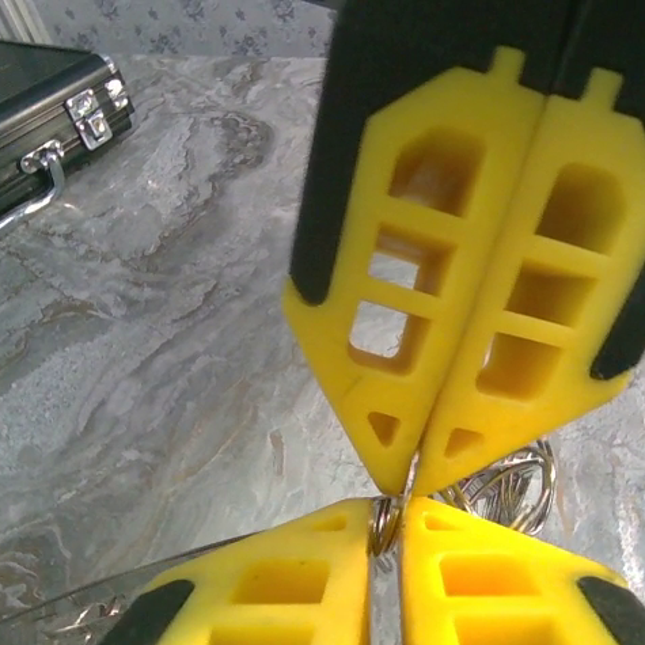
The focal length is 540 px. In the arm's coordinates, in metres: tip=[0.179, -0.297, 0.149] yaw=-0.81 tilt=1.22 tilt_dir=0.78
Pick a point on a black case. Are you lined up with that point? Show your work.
Black case: at (7, 98)
Spot straight below the gripper: (382, 527)
Offset right in the image ~ -0.269 m
Offset up in the image ~ 0.339 m
Image right, in the arm's axes = (cos(yaw), sin(yaw)) = (cos(-0.81), sin(-0.81)) = (0.689, -0.724)
Image up, in the arm's axes = (-sin(yaw), cos(yaw)) = (0.724, 0.689)
Move = offset right * image right + offset up * image up = -0.269 * (0.689, -0.724) + 0.339 * (0.724, 0.689) = (0.060, 0.428) m
Goal = tip + move = (0.179, -0.297) + (0.060, 0.428) = (0.239, 0.131) m
Length of the move = sqrt(0.060**2 + 0.428**2) = 0.432 m
Lined up (within 0.02 m)? 0.432 >= 0.02, so no
